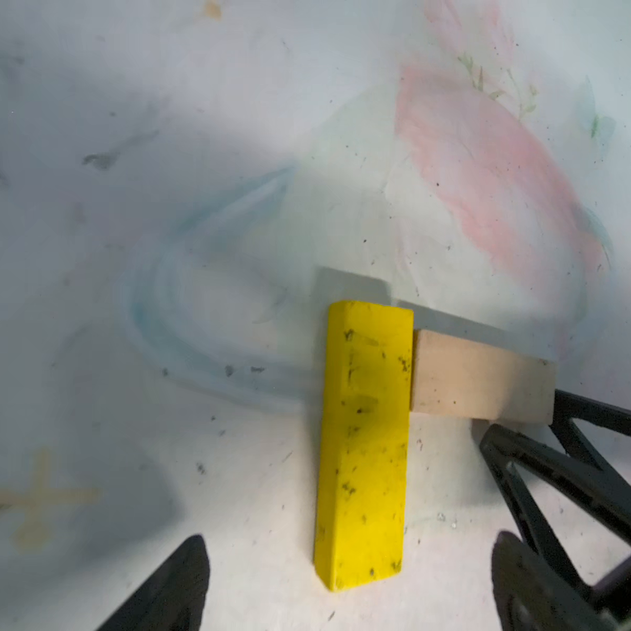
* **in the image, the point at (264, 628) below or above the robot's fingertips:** Below.
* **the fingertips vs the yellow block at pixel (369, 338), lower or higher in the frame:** Lower.
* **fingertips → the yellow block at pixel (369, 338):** 5.9 cm.
